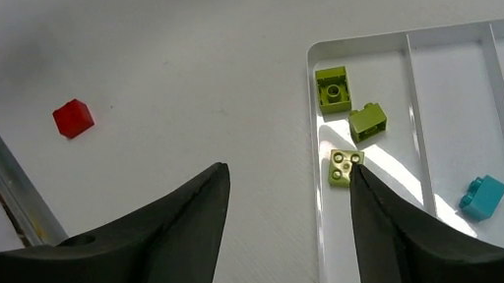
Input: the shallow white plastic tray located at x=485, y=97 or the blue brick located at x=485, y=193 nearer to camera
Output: The nearer one is the blue brick.
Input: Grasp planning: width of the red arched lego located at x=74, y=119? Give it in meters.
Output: 0.038 meters or so.
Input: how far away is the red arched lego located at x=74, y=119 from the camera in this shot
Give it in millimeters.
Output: Depth: 432 millimeters.
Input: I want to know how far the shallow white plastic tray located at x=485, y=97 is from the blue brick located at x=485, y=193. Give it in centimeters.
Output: That's roughly 10.7 centimeters.
